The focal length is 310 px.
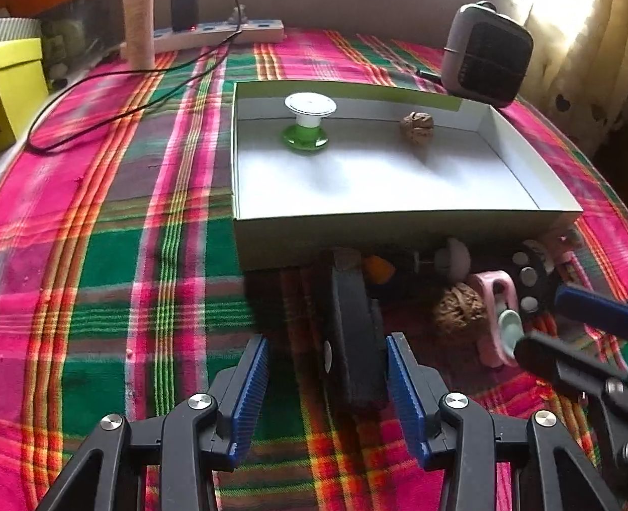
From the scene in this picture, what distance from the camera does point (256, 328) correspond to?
0.13 meters

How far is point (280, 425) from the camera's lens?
0.11 meters

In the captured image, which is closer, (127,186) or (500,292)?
(500,292)

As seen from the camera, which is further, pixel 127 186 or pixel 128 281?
pixel 127 186

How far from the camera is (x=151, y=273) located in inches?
5.58

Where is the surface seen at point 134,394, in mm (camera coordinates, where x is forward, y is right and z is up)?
(106, -77, -58)

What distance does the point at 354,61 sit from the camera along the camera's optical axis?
36.1 centimetres

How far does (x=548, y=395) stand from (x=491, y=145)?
237 millimetres

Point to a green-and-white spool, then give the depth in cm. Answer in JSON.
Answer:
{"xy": [308, 122], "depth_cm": 19.7}

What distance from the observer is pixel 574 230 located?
6.78 inches

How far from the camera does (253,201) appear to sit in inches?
6.82

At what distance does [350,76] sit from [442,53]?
0.37 metres

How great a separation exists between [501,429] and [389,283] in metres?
0.09

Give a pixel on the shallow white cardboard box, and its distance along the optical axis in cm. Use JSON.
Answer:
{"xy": [503, 162], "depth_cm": 24.5}

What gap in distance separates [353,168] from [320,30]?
44.5cm

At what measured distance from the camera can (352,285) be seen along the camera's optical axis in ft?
0.40

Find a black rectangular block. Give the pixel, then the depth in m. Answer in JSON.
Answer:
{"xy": [357, 343], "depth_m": 0.108}

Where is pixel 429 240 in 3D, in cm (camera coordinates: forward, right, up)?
(15.3, 6.0, 0.8)

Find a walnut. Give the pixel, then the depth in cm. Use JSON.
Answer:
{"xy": [418, 125], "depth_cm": 21.5}

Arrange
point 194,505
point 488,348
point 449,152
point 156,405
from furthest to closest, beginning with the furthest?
point 449,152, point 488,348, point 156,405, point 194,505

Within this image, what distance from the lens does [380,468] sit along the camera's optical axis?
10.0 centimetres
